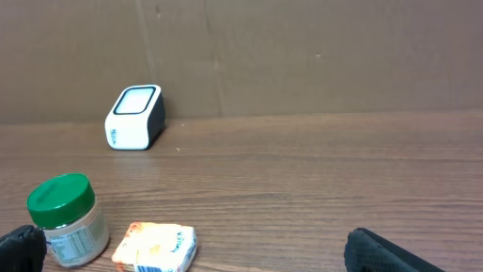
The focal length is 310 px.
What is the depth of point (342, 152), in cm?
46.6
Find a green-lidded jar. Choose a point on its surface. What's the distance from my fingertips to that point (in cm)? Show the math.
Where the fingertips would meet: at (200, 242), depth ≈ 9.5 cm
Green-lidded jar: at (63, 206), depth ≈ 30.4 cm
Forward = object depth - fingertip depth = 30.4 - 9.5 = 20.9 cm
Right of the fingertips ≈ -13.8 cm
Down from the fingertips ≈ 4.1 cm
Total distance = sqrt(forward^2 + right^2 + down^2) = sqrt(20.9^2 + (-13.8)^2 + 4.1^2) = 25.4 cm
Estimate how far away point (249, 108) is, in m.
0.64
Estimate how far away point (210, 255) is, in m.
0.33
